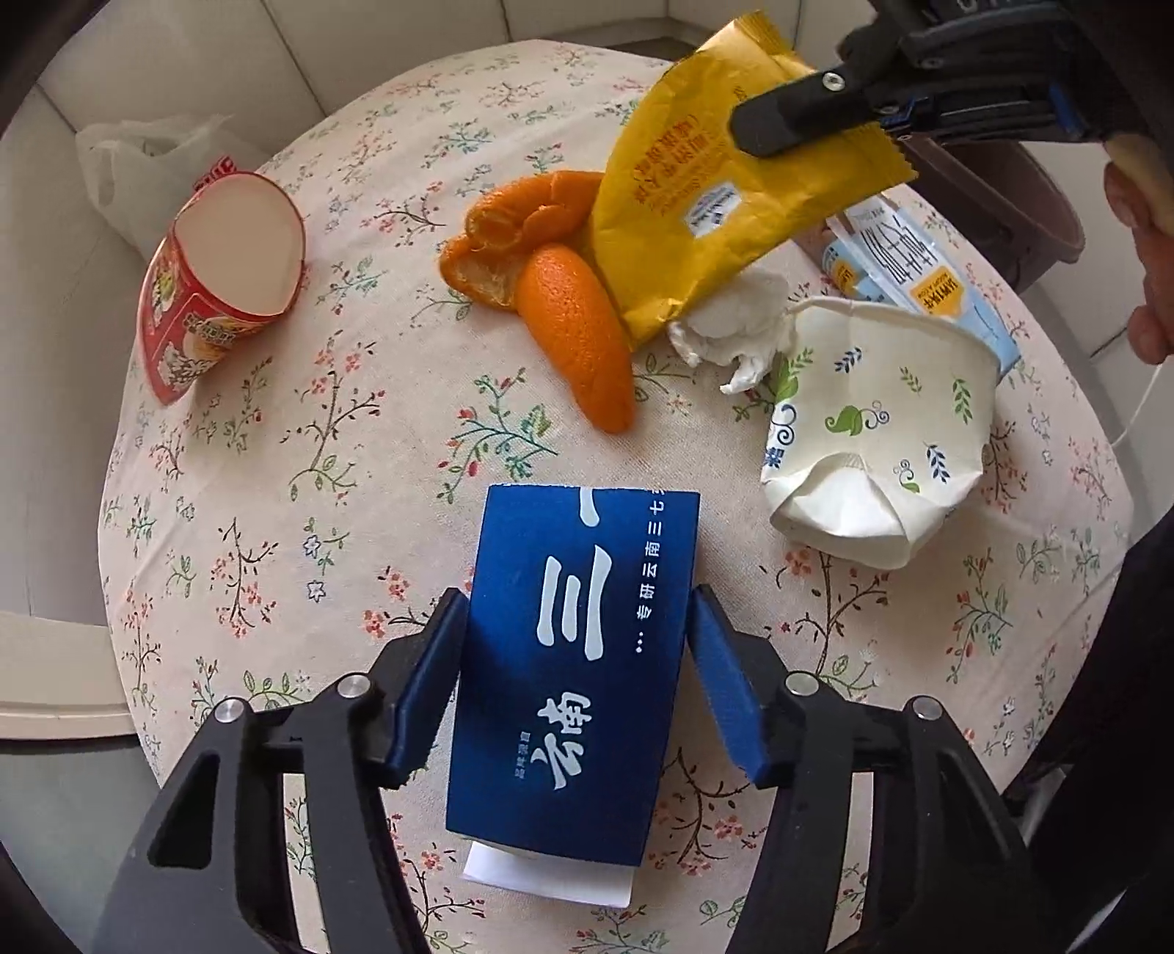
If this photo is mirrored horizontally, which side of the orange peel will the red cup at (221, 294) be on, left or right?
Right
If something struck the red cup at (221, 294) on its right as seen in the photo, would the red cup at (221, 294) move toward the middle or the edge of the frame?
The edge
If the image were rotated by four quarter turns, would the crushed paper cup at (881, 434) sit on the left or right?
Right
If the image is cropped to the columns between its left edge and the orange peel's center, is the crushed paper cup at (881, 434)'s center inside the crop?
No
